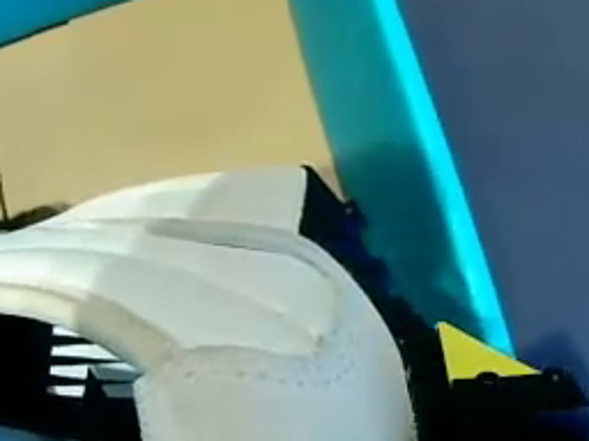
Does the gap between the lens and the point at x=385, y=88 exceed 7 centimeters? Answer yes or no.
Yes.
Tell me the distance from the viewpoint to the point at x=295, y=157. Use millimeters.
The point at x=295, y=157 sits about 278 millimeters away.
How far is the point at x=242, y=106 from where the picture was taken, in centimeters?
28 centimeters, roughly.
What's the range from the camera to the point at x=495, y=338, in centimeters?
Depth: 14 centimeters.
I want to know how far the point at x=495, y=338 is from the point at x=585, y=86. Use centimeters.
Approximately 26 centimeters.
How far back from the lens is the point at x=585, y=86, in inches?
That's 12 inches.
